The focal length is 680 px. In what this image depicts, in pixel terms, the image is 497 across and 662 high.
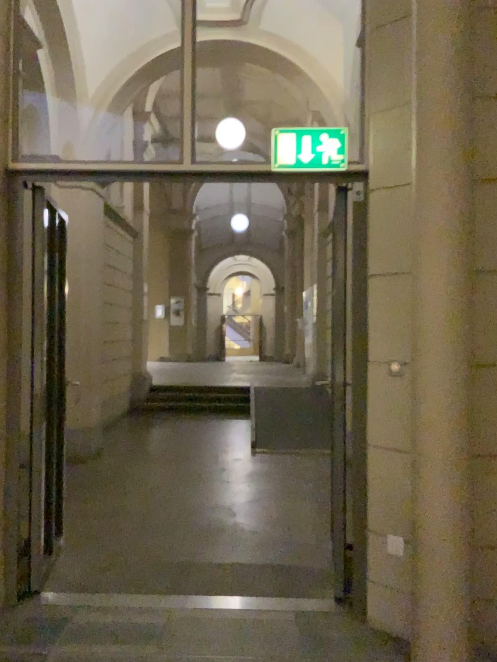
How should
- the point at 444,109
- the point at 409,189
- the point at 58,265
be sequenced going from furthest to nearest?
the point at 58,265 → the point at 409,189 → the point at 444,109

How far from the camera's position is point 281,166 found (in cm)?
331

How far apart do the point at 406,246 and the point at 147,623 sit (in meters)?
2.03

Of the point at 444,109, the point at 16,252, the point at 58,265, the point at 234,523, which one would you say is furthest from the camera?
the point at 234,523

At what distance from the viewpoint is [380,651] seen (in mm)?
2902

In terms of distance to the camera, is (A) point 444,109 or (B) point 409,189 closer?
(A) point 444,109

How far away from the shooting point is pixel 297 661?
2.80 m

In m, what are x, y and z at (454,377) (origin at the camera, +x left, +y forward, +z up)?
(-0.71, 2.38, -0.16)

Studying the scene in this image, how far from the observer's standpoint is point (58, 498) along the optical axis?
13.1 ft

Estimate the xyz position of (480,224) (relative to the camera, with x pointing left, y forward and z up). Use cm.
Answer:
(-101, 301, 47)

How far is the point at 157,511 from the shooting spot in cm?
484

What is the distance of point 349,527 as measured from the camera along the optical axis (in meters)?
3.52

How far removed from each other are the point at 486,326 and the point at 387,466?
0.78 metres

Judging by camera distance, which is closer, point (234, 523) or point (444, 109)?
point (444, 109)

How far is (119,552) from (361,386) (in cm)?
173

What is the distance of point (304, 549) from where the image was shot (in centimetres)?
413

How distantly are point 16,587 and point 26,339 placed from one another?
4.04 feet

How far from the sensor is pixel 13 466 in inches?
133

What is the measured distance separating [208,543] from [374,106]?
2.69 metres

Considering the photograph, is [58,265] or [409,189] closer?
[409,189]

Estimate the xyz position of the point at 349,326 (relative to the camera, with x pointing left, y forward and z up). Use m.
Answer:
(-0.51, 3.46, 0.02)

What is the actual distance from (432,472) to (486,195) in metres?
1.30

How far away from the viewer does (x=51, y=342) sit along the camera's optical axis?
3874 mm
